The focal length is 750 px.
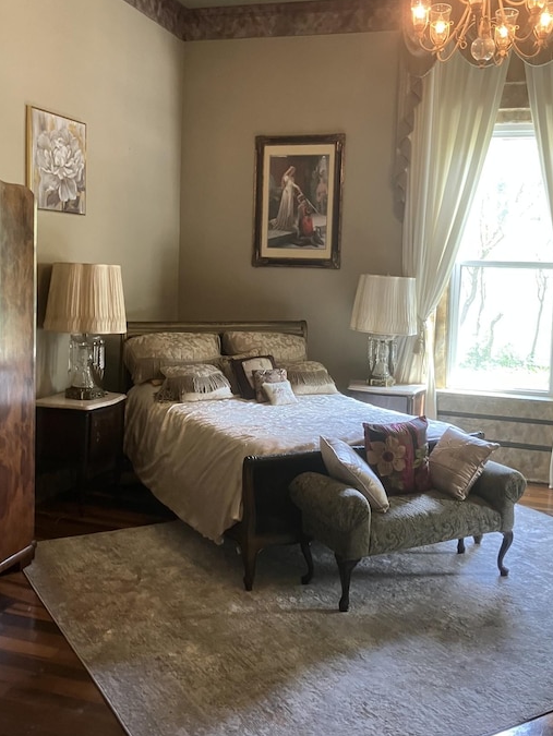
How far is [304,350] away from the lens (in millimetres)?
5542

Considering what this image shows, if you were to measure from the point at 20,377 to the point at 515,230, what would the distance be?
3.72m

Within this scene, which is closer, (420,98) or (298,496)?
(298,496)

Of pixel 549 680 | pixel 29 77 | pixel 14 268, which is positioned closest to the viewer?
pixel 549 680

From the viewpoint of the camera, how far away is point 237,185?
594 cm

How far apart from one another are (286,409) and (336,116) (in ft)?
7.99

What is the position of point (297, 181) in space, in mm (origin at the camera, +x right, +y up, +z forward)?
(162, 1457, 5768)

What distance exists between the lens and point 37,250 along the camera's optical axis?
4363 millimetres

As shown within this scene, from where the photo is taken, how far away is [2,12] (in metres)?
3.82

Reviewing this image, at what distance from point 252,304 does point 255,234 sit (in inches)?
22.0

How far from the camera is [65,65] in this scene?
14.5 feet

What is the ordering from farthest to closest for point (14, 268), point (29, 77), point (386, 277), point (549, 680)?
point (386, 277), point (29, 77), point (14, 268), point (549, 680)

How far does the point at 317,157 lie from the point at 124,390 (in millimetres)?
2313

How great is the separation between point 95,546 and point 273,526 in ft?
3.46

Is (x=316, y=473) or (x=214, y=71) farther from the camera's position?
(x=214, y=71)

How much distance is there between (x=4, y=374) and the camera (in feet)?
11.0

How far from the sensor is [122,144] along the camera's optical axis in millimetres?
5120

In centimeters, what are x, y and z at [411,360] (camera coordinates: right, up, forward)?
(100, 6, 556)

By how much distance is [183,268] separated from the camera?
20.2 ft

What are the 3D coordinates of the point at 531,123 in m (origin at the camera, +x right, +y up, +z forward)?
(1.81, 1.74, 5.25)

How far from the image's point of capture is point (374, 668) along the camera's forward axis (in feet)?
9.44

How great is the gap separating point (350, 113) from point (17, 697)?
4499 millimetres

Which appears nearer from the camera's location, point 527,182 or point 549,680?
point 549,680
